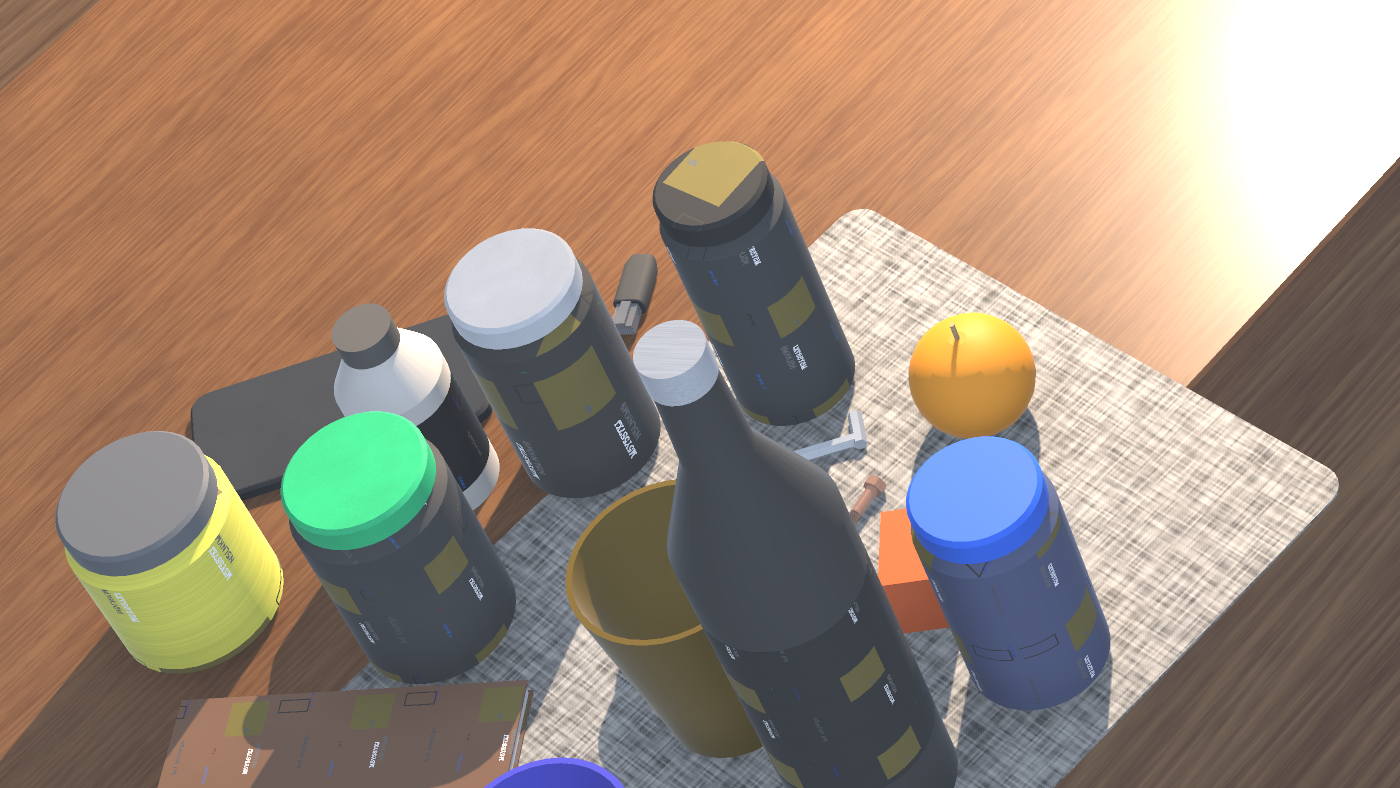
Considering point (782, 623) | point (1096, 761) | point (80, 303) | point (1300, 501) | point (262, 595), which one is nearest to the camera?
point (782, 623)

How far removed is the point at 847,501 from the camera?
1.887 m

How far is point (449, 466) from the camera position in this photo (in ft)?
6.345

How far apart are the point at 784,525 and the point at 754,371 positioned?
0.289 meters

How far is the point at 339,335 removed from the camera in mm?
1894

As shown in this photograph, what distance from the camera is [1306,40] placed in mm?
1990

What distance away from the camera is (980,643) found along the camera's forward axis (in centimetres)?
173.8

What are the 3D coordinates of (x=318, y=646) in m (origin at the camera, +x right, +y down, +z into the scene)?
(-0.185, 0.122, 1.933)

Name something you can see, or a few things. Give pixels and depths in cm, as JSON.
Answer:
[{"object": "hex key", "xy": [840, 442], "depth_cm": 190.4}]

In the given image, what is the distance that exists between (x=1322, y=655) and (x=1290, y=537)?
0.879 m

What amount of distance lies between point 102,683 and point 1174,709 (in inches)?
36.69

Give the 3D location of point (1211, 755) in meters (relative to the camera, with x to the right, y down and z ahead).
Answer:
(0.337, 0.238, 2.630)

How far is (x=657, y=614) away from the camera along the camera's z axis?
182.2cm

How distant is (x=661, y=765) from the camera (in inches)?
71.66

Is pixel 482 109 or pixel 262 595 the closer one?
pixel 262 595

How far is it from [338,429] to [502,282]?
0.338 ft

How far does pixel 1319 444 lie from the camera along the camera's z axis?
276.8 centimetres

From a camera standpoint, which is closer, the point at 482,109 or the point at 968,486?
the point at 968,486
